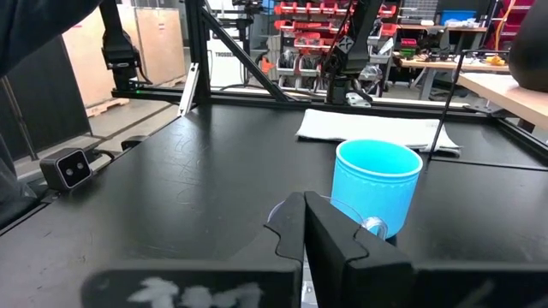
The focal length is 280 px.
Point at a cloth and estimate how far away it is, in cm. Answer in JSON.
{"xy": [324, 125], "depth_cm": 60.6}
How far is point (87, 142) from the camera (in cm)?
257.7
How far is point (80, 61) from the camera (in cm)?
280.1
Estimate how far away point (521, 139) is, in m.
0.561
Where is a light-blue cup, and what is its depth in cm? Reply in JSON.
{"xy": [378, 165], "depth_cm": 32.8}
